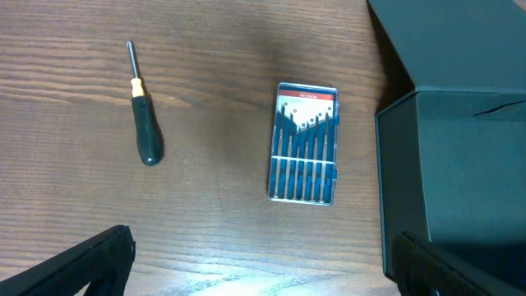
How far does the hand need to go straight ahead to be even with the screwdriver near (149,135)?
18.6 cm
How far does the hand need to go straight ahead to be even with the bit case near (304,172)?
17.8 cm
Tell me whether the screwdriver is left or right of the end effector.
left
